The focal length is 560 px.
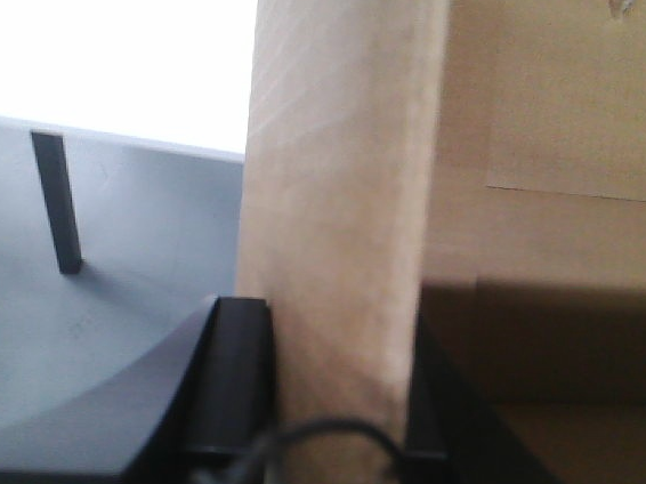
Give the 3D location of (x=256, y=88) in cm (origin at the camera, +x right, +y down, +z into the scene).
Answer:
(-2.6, -6.1, 22.0)

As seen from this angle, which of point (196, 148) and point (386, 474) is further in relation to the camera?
point (196, 148)

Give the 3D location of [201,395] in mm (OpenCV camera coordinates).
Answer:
(-17, 22, 81)

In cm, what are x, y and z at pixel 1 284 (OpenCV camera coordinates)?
(-67.6, 9.0, 117.9)

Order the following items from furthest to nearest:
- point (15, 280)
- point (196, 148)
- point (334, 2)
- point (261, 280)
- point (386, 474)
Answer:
1. point (15, 280)
2. point (196, 148)
3. point (261, 280)
4. point (334, 2)
5. point (386, 474)

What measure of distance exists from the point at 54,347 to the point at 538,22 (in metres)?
1.117

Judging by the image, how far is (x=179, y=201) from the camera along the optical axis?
1.313 meters

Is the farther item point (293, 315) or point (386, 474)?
point (293, 315)

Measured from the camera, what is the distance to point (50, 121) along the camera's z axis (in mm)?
449

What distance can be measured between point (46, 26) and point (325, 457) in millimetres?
500

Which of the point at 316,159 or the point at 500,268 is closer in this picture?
the point at 316,159

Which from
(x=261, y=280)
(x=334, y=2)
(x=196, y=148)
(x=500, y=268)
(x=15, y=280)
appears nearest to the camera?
(x=334, y=2)

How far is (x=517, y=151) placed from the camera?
0.351 meters

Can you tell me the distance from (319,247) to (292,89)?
46 millimetres

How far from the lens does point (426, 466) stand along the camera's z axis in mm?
67

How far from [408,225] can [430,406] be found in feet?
0.090

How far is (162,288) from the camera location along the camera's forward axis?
1.241 m

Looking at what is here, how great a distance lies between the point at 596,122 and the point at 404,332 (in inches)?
13.79

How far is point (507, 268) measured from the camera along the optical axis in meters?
0.346

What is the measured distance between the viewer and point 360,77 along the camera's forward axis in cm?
7.7

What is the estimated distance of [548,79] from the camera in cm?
34.8

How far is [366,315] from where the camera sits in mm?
69

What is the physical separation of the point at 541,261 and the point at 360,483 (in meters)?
0.313
